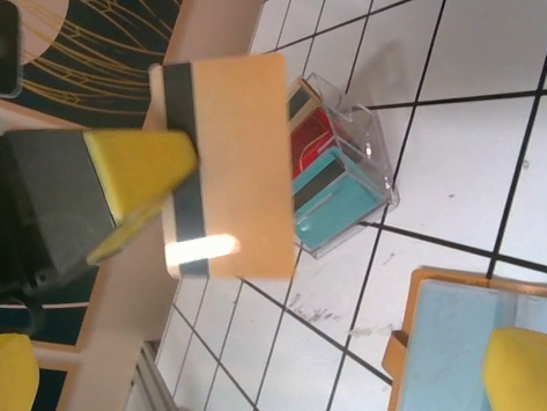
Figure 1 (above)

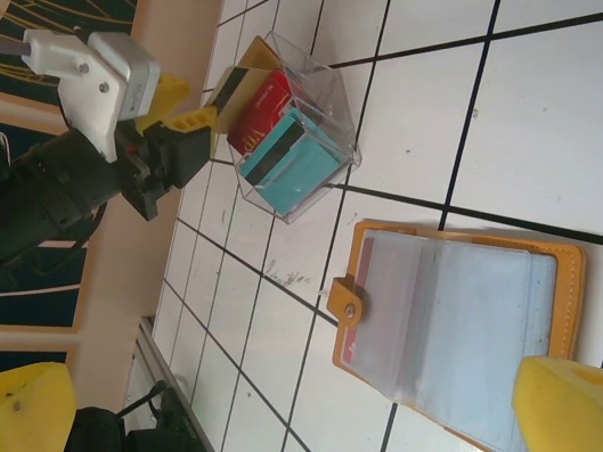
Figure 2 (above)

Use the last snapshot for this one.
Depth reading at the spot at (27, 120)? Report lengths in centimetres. Around 63.7 cm.
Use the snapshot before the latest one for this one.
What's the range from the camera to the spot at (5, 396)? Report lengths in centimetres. Around 8.3 cm.
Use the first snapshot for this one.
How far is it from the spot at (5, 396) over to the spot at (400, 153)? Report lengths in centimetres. Around 32.6 cm.
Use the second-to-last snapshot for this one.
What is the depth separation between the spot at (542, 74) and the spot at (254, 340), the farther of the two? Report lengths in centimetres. Around 20.3 cm.
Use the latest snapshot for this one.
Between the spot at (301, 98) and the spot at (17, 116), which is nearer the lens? The spot at (301, 98).
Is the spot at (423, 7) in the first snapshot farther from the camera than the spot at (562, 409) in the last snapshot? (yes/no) Yes.
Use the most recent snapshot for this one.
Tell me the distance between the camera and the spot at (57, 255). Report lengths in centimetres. Around 69.2 cm.
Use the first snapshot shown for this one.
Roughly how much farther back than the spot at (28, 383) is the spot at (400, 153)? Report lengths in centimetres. Around 27.2 cm.
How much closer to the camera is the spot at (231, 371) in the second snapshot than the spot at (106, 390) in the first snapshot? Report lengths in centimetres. 30.6 cm.
